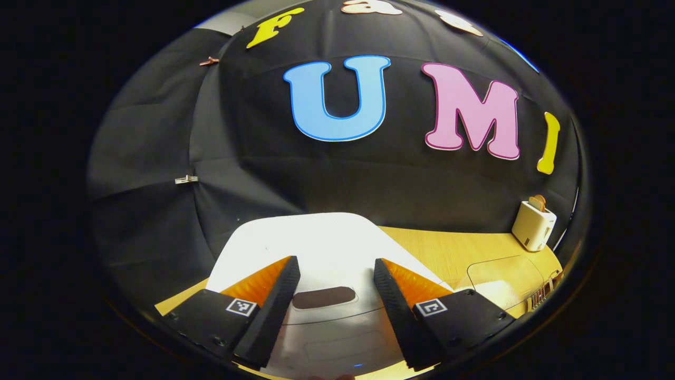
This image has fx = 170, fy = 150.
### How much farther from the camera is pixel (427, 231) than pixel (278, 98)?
11.4 centimeters.

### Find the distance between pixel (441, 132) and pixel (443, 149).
5.4 centimeters.

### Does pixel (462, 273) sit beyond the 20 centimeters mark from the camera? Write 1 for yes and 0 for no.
1

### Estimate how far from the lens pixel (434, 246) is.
47.4 centimeters.

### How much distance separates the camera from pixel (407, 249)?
47.6 centimeters.

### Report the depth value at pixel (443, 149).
38.4 centimeters.

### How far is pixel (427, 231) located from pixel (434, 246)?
9.7 centimeters.

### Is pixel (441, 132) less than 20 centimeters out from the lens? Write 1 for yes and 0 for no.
0

